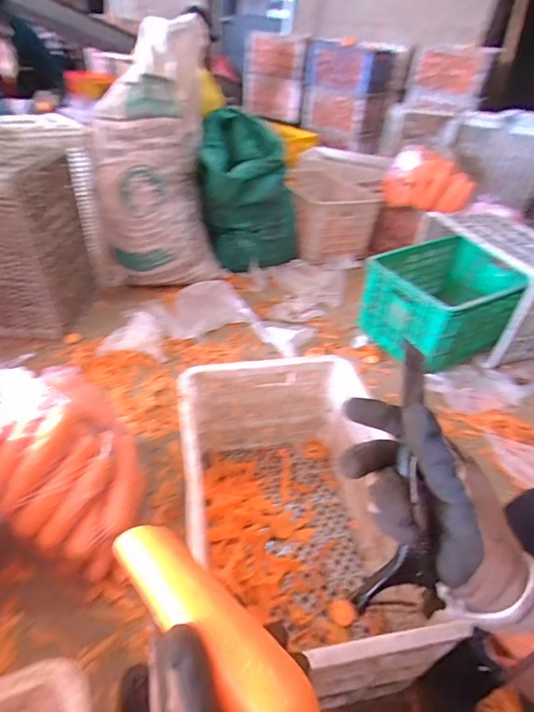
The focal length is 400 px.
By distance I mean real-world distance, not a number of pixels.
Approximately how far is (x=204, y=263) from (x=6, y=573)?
3.747 ft

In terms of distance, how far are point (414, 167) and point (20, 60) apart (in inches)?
69.82

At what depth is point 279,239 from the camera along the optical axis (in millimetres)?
1639

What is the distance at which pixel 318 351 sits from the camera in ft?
4.31

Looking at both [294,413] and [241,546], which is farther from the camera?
[294,413]

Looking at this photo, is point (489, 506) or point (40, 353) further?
point (40, 353)

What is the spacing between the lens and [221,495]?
0.86m

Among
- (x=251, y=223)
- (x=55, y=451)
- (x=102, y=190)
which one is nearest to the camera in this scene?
(x=55, y=451)

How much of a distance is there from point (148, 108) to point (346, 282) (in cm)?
100.2

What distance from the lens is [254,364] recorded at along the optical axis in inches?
32.46

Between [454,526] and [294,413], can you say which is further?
[294,413]

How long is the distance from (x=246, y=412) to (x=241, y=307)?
0.49 metres

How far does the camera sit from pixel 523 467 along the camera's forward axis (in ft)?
3.20

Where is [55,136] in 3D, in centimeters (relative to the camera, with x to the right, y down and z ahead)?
(-68.1, -70.6, 129.0)

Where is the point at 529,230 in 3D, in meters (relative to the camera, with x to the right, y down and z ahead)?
(0.893, -0.425, 1.383)

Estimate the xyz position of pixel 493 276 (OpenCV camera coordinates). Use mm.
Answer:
(809, -284, 1446)

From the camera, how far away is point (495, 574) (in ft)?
0.85

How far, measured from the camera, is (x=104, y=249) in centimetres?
144.1

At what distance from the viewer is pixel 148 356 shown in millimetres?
1193

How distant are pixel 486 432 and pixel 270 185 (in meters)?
1.08

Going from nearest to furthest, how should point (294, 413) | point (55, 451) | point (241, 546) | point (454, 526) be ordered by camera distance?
1. point (454, 526)
2. point (55, 451)
3. point (241, 546)
4. point (294, 413)

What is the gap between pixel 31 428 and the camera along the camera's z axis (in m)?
0.67

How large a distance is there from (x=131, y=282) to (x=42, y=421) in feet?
3.05
